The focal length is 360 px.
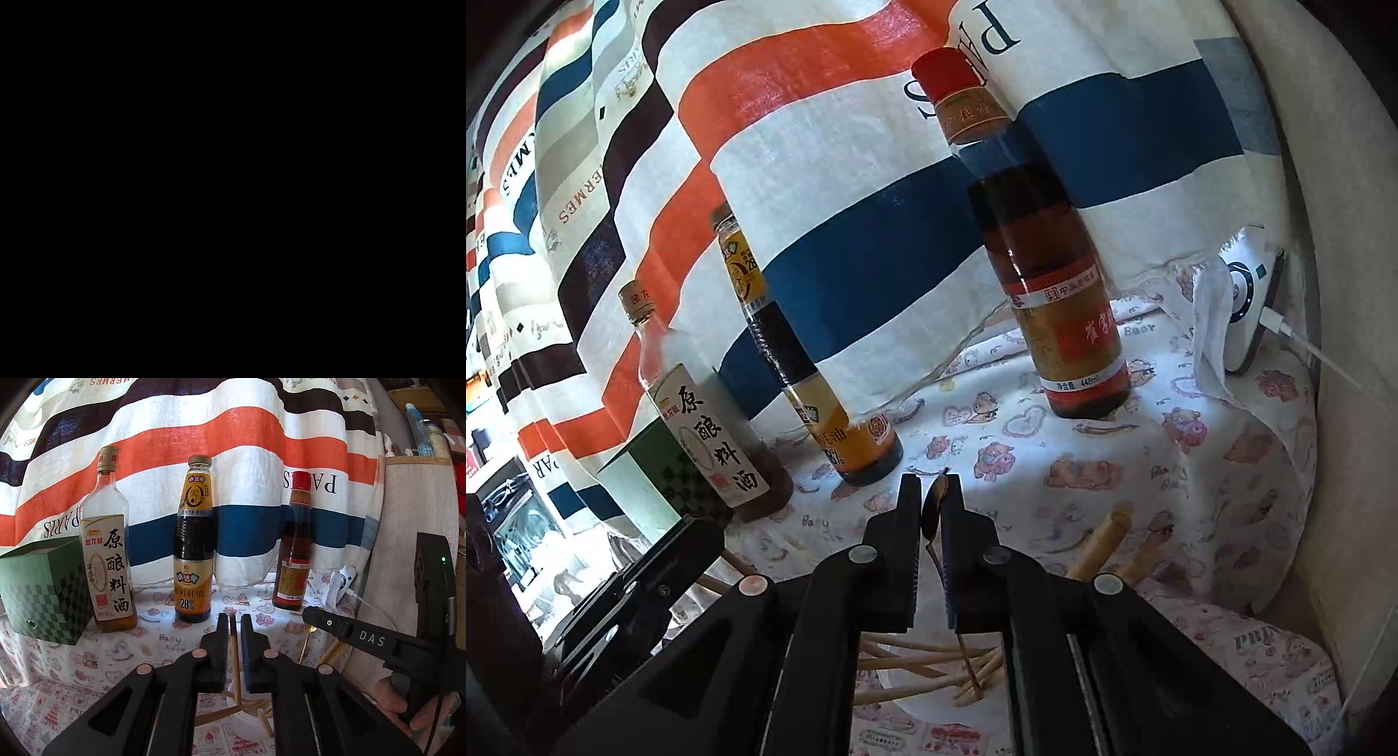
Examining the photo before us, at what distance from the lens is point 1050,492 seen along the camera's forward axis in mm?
206

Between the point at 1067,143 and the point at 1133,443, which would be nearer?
the point at 1067,143

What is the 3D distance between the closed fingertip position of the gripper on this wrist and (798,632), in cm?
8.1

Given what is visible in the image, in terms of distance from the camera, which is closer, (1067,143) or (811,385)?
(1067,143)

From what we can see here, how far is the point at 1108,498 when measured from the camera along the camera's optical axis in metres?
0.199

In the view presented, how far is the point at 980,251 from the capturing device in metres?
0.217

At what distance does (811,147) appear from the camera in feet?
0.499

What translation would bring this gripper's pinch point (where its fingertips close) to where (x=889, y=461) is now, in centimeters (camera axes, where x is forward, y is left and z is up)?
(14.8, 3.5, -1.8)

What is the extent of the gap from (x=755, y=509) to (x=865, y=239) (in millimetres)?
266

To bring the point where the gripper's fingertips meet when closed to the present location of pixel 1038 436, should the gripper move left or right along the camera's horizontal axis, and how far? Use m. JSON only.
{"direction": "right", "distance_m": 0.069}

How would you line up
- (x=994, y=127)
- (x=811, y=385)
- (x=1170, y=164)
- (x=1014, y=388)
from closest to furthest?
1. (x=1170, y=164)
2. (x=994, y=127)
3. (x=811, y=385)
4. (x=1014, y=388)

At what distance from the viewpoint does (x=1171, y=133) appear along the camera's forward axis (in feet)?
0.395

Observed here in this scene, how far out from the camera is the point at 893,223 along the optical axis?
18.1 cm

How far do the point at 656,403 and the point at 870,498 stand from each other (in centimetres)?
21.1

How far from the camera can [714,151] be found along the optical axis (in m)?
0.140

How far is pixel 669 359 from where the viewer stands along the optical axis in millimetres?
242

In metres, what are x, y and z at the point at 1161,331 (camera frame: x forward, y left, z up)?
(0.244, -0.185, 0.048)

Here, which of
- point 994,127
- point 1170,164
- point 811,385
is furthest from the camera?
point 811,385

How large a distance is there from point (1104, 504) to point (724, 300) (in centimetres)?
33.1

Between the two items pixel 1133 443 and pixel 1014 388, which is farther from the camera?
pixel 1014 388

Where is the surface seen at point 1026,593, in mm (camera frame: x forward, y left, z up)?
(63, -19, -41)

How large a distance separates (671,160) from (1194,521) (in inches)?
19.47

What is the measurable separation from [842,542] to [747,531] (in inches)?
4.58

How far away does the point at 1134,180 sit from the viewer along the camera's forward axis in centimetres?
13.5

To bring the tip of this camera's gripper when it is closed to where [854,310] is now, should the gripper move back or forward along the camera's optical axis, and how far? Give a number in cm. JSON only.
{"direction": "forward", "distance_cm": 5.6}

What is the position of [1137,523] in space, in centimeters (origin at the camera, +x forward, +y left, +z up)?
(20.7, -14.2, -9.1)

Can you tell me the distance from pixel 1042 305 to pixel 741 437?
26.6 centimetres
